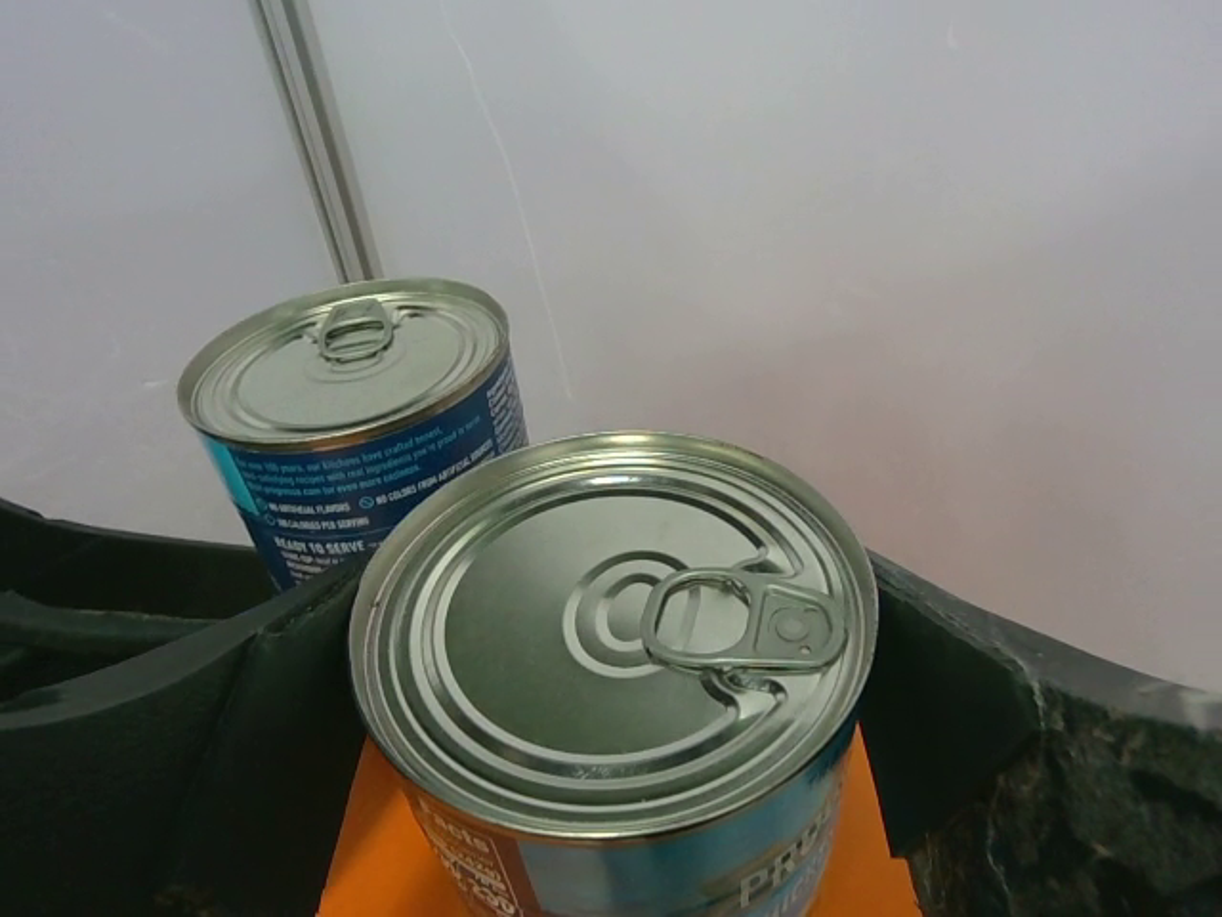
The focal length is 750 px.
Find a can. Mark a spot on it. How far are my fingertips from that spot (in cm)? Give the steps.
Where the fingertips would meet: pixel (614, 560), depth ≈ 14.9 cm
Can: pixel (613, 635), depth ≈ 11.2 cm
Ahead = object depth − fingertip depth = 11.2 − 14.9 = -3.7 cm
Right of the fingertips ≈ 0.0 cm
Down from the fingertips ≈ 0.7 cm
Straight-line distance = √(ahead² + right² + down²) = √((-3.7)² + 0.0² + 0.7²) = 3.8 cm
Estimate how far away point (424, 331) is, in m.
0.205
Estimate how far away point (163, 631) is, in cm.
15.1
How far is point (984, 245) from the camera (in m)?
0.328
